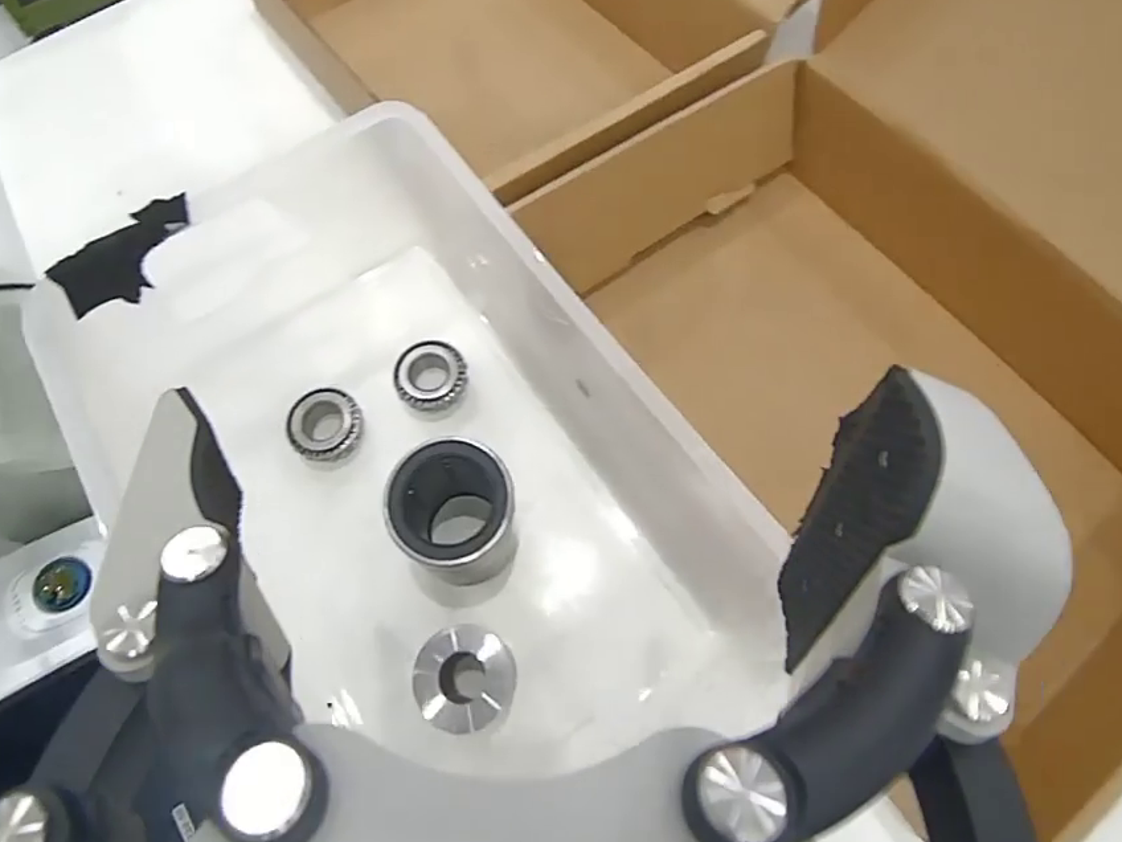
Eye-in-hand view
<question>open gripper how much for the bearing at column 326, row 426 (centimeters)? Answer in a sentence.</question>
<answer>To fit around the bearing at column 326, row 426, the fingers should spread 3.8 centimeters.</answer>
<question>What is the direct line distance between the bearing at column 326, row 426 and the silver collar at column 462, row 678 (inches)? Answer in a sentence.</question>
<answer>A string stretched from the bearing at column 326, row 426 to the silver collar at column 462, row 678 would measure 5.8 inches.</answer>
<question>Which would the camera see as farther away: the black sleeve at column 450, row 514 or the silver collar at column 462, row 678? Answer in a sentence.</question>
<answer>Between the black sleeve at column 450, row 514 and the silver collar at column 462, row 678, the greater distance from the camera belongs to the black sleeve.</answer>
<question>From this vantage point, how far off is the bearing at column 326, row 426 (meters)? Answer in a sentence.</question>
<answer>The camera is separated from the bearing at column 326, row 426 by 0.329 meters.</answer>
